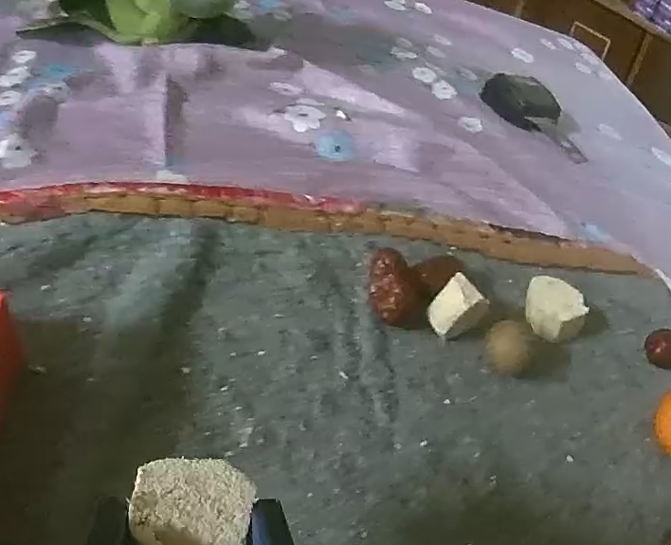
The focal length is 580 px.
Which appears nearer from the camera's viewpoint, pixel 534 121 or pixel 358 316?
pixel 358 316

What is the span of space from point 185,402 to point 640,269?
258 millimetres

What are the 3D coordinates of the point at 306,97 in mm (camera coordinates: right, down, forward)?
(-14, -109, 354)

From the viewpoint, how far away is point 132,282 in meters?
0.212

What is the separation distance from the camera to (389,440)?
19.6cm

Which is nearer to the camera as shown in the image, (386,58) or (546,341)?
(546,341)

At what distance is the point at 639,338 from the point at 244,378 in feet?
0.676

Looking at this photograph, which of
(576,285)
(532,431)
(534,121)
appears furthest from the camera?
(534,121)

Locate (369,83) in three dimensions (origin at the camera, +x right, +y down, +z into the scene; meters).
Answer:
(0.029, -0.134, 0.403)

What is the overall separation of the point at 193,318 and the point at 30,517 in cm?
9.4

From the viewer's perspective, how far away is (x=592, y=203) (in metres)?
0.368

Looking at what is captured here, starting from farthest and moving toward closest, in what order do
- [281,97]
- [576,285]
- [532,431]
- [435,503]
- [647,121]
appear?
[647,121] → [281,97] → [576,285] → [532,431] → [435,503]

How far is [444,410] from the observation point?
0.211m

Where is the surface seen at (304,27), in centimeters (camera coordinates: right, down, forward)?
(-1.5, -20.4, 46.0)

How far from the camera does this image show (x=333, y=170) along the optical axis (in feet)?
0.965

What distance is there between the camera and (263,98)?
345 mm

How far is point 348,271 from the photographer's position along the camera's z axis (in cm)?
24.6

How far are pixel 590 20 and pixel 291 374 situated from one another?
1461 mm

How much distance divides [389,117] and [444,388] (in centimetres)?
17.7

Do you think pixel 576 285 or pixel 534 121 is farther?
pixel 534 121

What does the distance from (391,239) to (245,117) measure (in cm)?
12.2

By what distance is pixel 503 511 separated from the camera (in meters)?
0.187

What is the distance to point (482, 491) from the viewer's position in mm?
191
